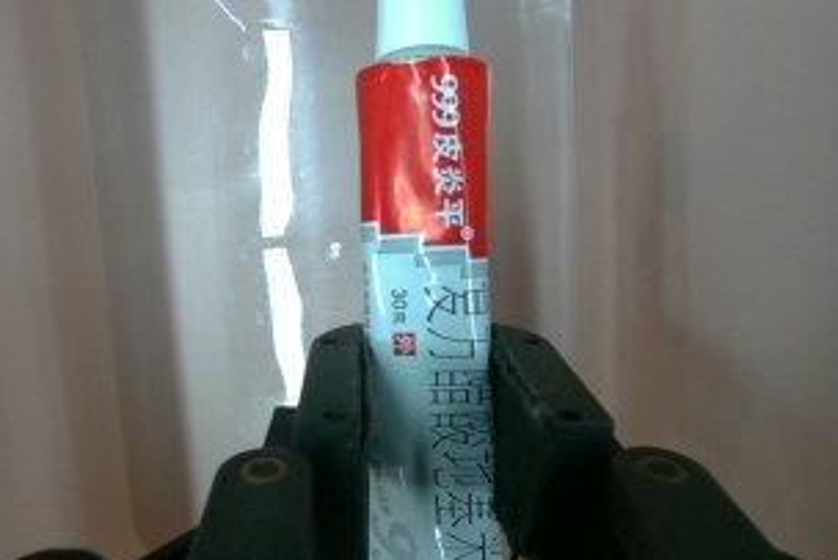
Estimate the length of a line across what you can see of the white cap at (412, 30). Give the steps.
Physical size ≈ 1.4 cm
Edges: (379, 30), (464, 30)
Size in pixels = 464 - 379 = 85 px
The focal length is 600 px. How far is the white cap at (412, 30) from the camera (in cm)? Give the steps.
Depth = focal length · physical size / size in pixels = 600 · 1.4 / 85 = 9.9 cm
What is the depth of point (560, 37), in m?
0.168
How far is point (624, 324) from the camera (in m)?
0.177
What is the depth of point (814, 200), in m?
0.168
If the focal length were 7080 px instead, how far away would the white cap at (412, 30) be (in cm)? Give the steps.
Depth = focal length · physical size / size in pixels = 7080 · 1.4 / 85 = 116.6 cm
